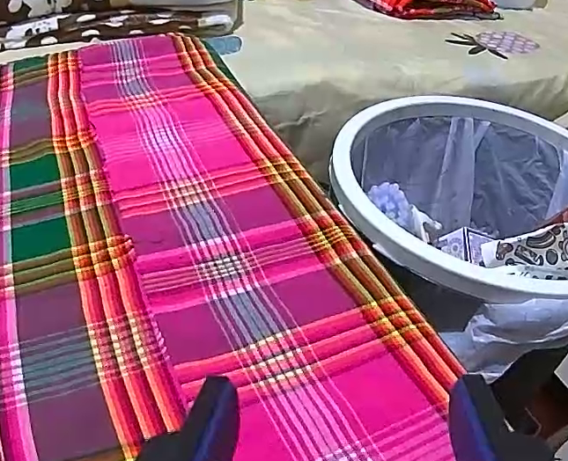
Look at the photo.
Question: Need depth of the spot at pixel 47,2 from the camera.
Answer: Around 71.4 cm.

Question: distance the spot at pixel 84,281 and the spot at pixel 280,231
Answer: 11.1 cm or so.

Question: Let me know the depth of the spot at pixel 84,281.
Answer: I'd estimate 27.0 cm.

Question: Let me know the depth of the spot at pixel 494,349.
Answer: The spot at pixel 494,349 sits about 28.4 cm away.

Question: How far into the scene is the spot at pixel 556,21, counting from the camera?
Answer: The spot at pixel 556,21 sits about 99.9 cm away.

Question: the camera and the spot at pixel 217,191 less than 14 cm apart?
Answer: no

